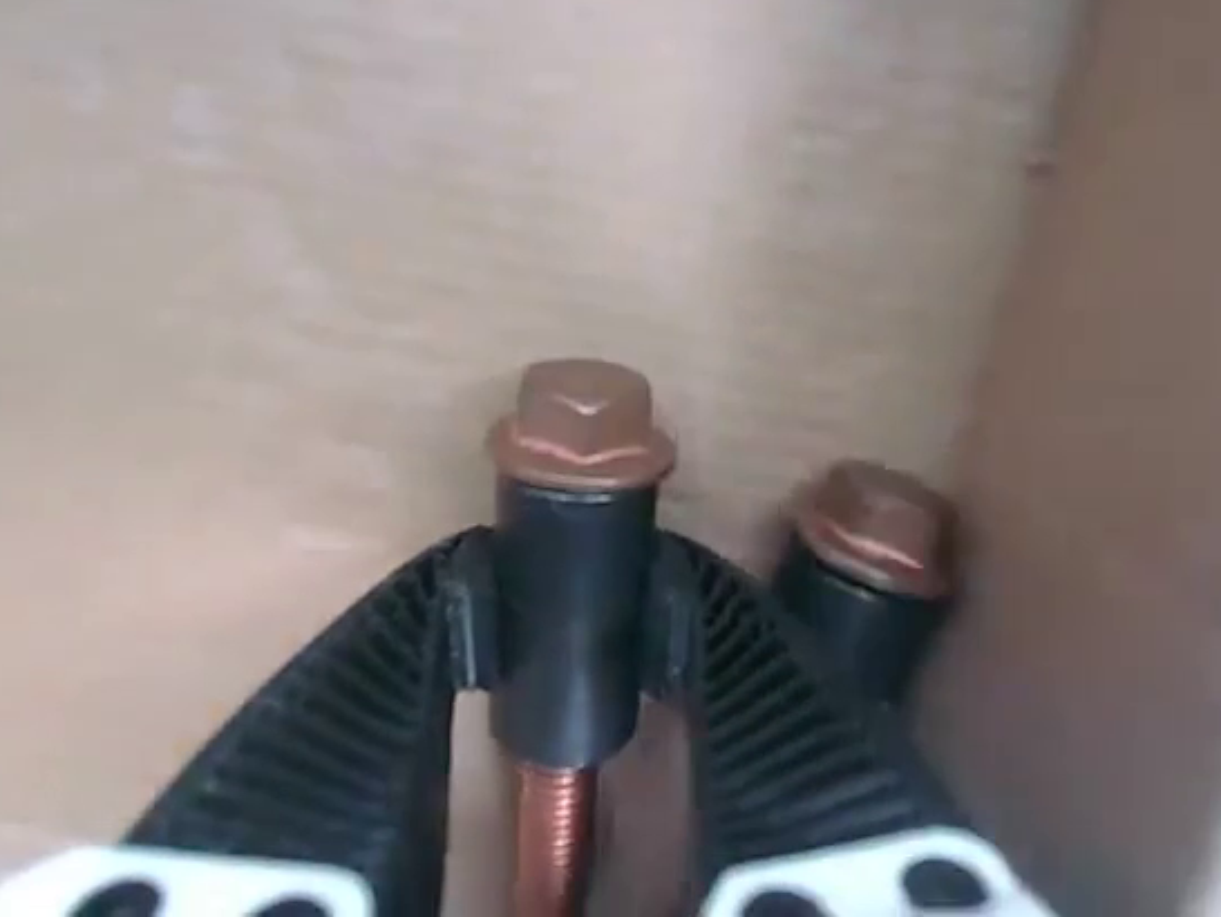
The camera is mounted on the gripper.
The span of the copper bolt seen at column 875, row 524 from edge to edge is 1.8 centimeters.
